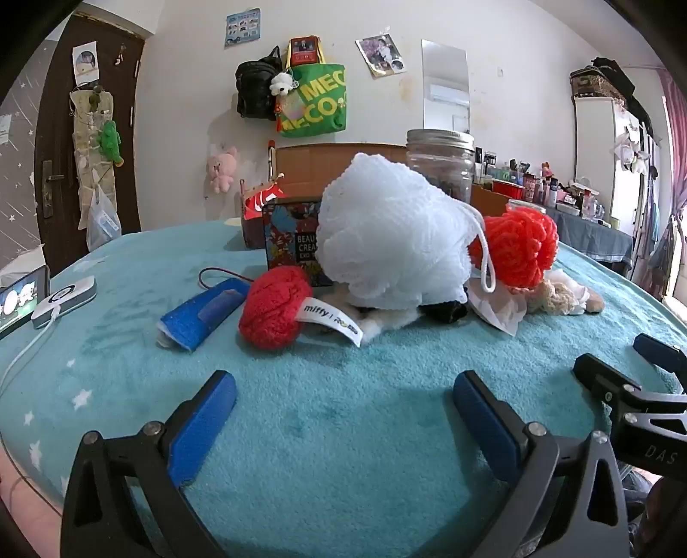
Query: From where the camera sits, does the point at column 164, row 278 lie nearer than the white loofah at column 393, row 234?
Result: no
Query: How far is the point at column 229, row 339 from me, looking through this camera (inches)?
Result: The depth is 5.6 inches.
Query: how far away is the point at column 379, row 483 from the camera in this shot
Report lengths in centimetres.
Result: Estimated at 7.1 centimetres.
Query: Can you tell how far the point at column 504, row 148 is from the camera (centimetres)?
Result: About 122.8 centimetres from the camera.
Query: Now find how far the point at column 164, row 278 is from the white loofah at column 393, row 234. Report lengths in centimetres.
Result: The distance is about 23.4 centimetres.
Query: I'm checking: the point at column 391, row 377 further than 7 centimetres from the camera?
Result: yes
